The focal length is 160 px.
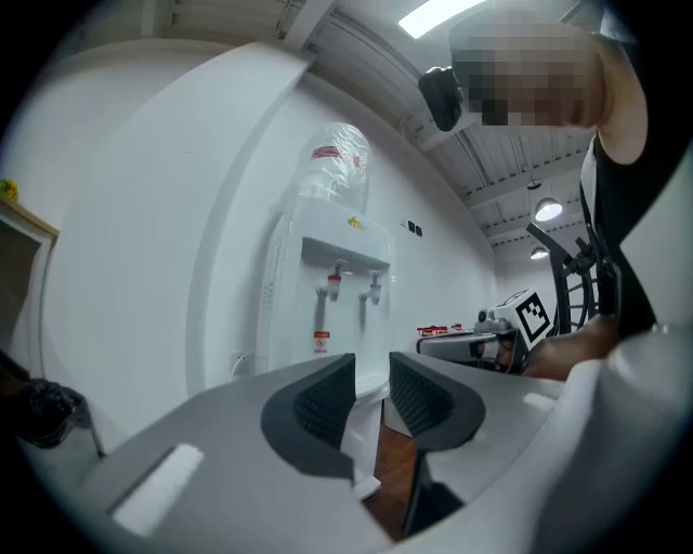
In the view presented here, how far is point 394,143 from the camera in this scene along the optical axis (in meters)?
1.64

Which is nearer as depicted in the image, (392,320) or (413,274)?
(392,320)

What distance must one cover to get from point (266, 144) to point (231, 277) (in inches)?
30.13

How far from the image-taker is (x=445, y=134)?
157.1cm

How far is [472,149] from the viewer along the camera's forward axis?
195.5 cm

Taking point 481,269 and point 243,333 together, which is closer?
point 243,333

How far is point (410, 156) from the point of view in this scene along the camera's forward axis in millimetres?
1817

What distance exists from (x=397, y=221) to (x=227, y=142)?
125.3 cm

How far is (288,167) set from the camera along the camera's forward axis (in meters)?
0.79

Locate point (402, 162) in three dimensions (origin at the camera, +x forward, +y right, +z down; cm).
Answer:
(161.8, 59.4, -129.9)

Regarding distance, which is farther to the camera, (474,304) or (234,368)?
(474,304)

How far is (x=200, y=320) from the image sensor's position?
46.7 cm

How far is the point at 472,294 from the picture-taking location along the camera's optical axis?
92.13 inches

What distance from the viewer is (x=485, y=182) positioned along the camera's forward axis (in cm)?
261.2

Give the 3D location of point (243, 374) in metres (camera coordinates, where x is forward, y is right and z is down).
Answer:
(0.503, -0.413, 0.385)

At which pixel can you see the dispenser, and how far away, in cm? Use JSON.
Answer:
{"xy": [331, 315], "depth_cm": 35.2}

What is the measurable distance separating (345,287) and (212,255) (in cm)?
55.3

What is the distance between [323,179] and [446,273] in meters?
1.82
